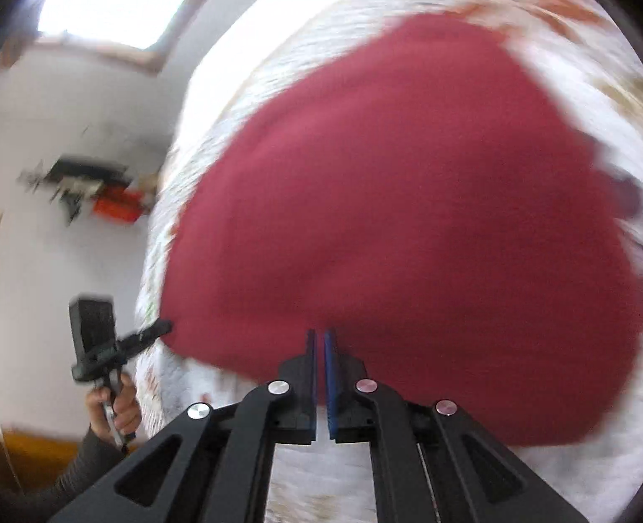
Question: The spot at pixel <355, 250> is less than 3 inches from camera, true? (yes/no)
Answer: no

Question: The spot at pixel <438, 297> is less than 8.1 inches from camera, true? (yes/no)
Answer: yes

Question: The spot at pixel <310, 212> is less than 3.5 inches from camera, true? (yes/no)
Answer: no

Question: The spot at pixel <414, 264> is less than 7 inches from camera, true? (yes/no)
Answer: yes

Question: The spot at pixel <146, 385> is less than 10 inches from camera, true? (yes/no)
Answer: no

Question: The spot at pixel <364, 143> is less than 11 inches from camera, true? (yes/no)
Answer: yes

